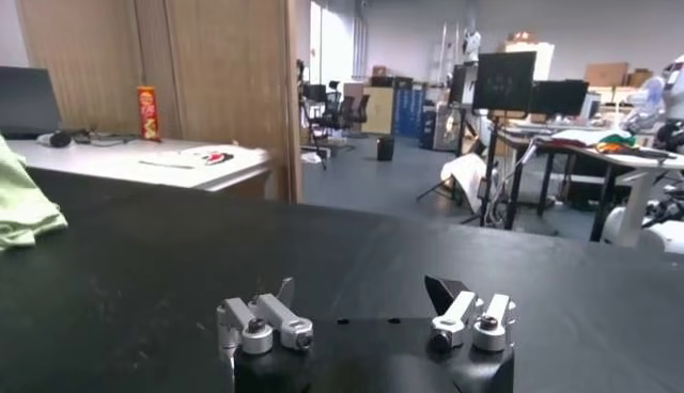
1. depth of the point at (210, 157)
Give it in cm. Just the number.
102.0
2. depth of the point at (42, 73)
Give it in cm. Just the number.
127.0
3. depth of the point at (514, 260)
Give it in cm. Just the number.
47.9
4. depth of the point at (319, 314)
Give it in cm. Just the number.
35.9
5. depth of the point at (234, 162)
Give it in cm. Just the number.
105.3
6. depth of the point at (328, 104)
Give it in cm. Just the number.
639.0
